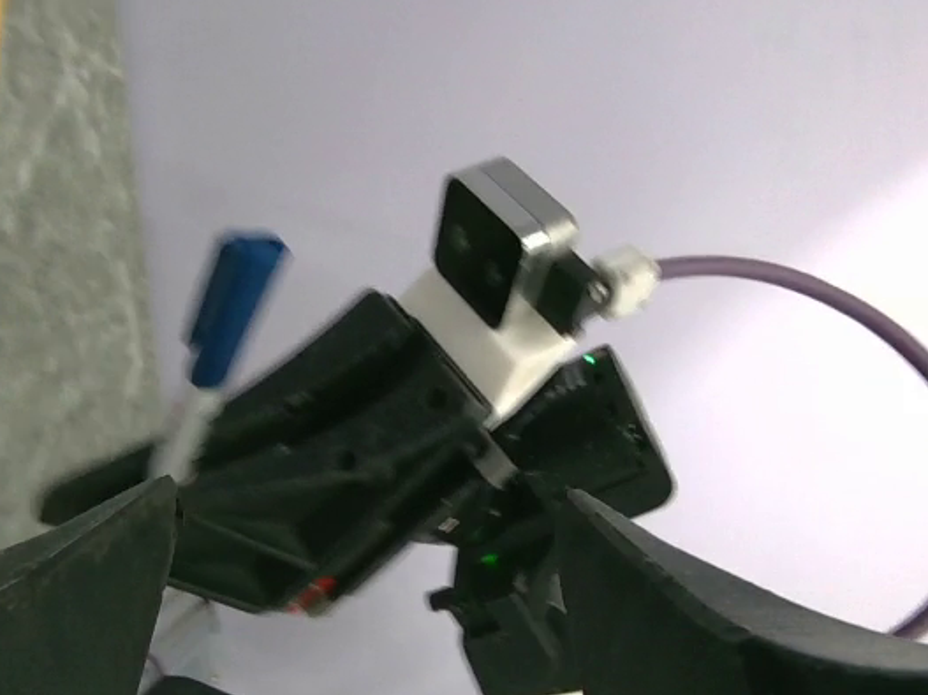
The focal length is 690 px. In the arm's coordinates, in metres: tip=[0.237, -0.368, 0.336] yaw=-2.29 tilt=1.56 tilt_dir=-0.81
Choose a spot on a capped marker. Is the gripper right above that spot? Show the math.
Capped marker: at (229, 308)
Where the gripper would land: left of the image
Gap right in the image ≈ -0.025 m, after correcting for the viewing angle (in raw pixels, the point is right of the landing spot)
Gap up in the image ≈ 0.036 m
Image right, in the arm's axes = (cos(yaw), sin(yaw)) = (cos(-2.29), sin(-2.29)) = (-0.659, -0.752)
Image up, in the arm's axes = (-sin(yaw), cos(yaw)) = (0.752, -0.659)
Move = gap right × image right + gap up × image up = -0.025 × (-0.659, -0.752) + 0.036 × (0.752, -0.659) = (0.044, -0.005) m
Goal = tip + move = (0.237, -0.368) + (0.044, -0.005) = (0.281, -0.373) m
Length of the move = √(0.044² + (-0.005)²) = 0.044 m
Lined up (within 0.02 m)? 0.044 ≥ 0.02, so no
